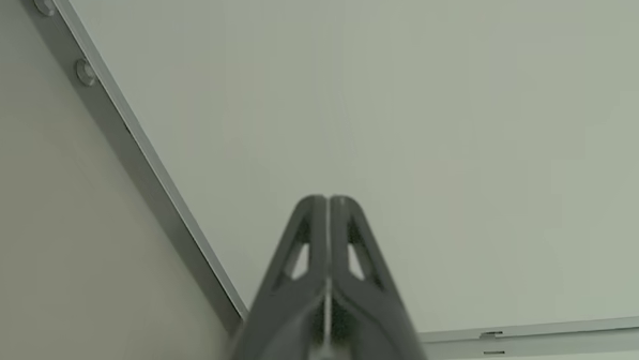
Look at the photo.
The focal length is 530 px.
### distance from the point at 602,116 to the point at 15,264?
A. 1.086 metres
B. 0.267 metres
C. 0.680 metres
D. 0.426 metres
C.

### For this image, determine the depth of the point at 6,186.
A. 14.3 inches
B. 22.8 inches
B.

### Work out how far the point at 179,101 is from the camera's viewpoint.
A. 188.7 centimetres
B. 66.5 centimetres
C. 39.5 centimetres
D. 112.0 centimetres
B.

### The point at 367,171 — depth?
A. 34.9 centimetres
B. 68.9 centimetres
B.

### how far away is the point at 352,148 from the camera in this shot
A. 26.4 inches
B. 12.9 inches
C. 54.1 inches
A.

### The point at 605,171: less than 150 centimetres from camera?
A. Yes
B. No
A.

